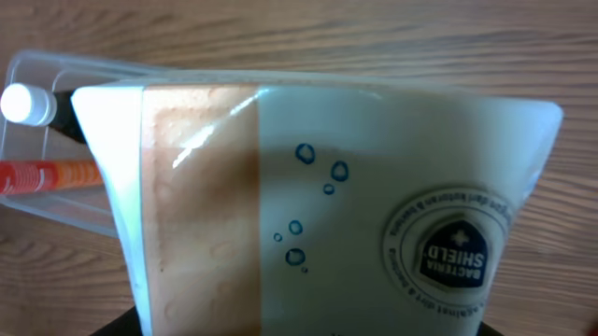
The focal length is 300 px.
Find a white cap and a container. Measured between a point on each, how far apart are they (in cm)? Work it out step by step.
White cap: pixel (28, 103), depth ≈ 22.6 cm
Container: pixel (57, 71), depth ≈ 35.5 cm
Offset in the image plane ≈ 10.4 cm
Depth offset = 35.5 − 22.6 = 12.9 cm
Distance = √(offset in the image plane² + depth offset²) = √(10.4² + 12.9²) = 16.6 cm
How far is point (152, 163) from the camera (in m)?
0.052
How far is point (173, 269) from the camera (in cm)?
5.8
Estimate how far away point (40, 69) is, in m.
0.359
